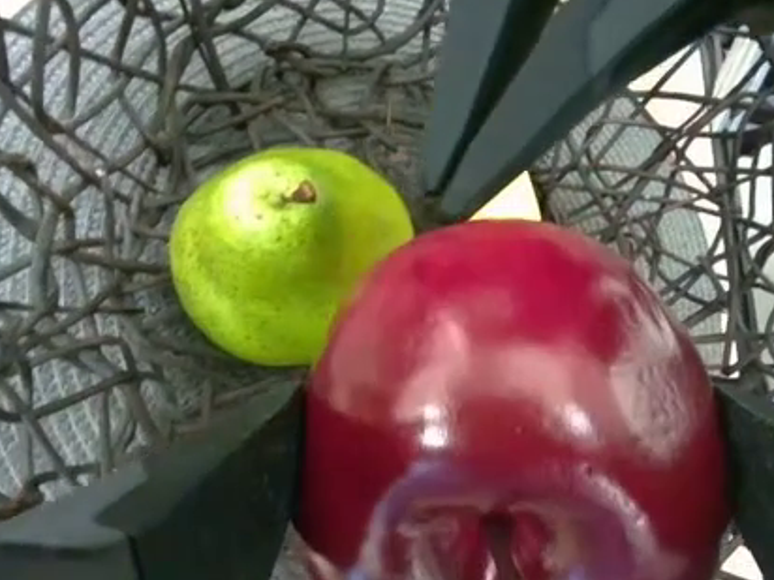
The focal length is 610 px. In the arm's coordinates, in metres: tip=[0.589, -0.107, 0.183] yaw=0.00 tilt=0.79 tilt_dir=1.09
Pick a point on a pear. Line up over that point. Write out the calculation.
Pear: pixel (288, 252)
Where the gripper would land: (510, 411)
Gap right in the image ≈ -0.032 m
Gap up in the image ≈ 0.051 m
Image right, in the arm's axes = (cos(yaw), sin(yaw)) = (cos(0.00), sin(0.00)) = (1.000, 0.000)
Image up, in the arm's axes = (-sin(yaw), cos(yaw)) = (0.000, 1.000)
Move = gap right * image right + gap up * image up = -0.032 * (1.000, 0.000) + 0.051 * (0.000, 1.000) = (-0.032, 0.051) m
Goal = tip + move = (0.589, -0.107) + (-0.032, 0.051) = (0.557, -0.056) m
Length of the move = sqrt((-0.032)^2 + 0.051^2) = 0.060 m
Lined up already (within 0.02 m)? 0.060 >= 0.02, so no
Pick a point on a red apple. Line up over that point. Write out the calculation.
Red apple: pixel (511, 428)
Where the gripper would land: (510, 411)
Gap right in the image ≈ -0.014 m
Gap up in the image ≈ -0.007 m
Image right, in the arm's axes = (cos(yaw), sin(yaw)) = (cos(0.00), sin(0.00)) = (1.000, 0.000)
Image up, in the arm's axes = (-sin(yaw), cos(yaw)) = (0.000, 1.000)
Move = gap right * image right + gap up * image up = -0.014 * (1.000, 0.000) + (-0.007) * (0.000, 1.000) = (-0.014, -0.007) m
Goal = tip + move = (0.589, -0.107) + (-0.014, -0.007) = (0.575, -0.114) m
Length of the move = sqrt((-0.014)^2 + (-0.007)^2) = 0.016 m
Lined up already (within 0.02 m)? 0.016 < 0.02, so yes
